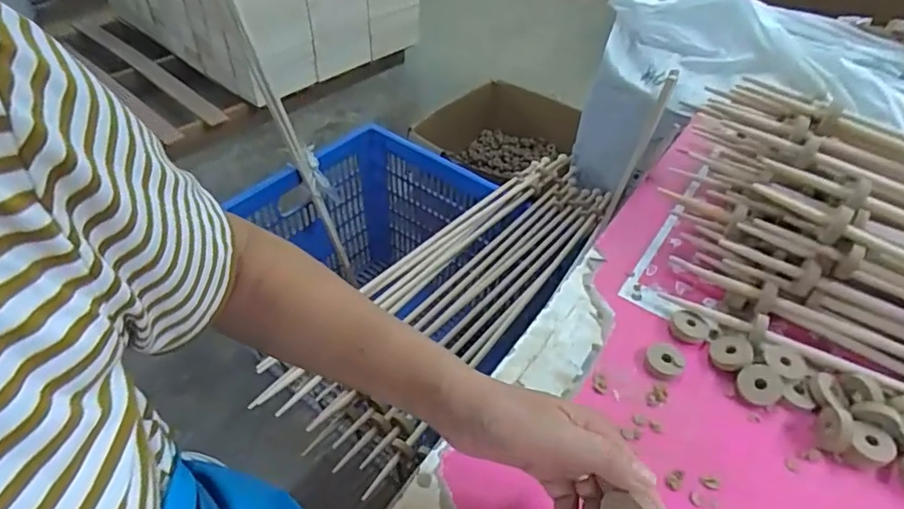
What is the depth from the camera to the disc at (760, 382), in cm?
47.7
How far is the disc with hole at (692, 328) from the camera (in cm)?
52.6
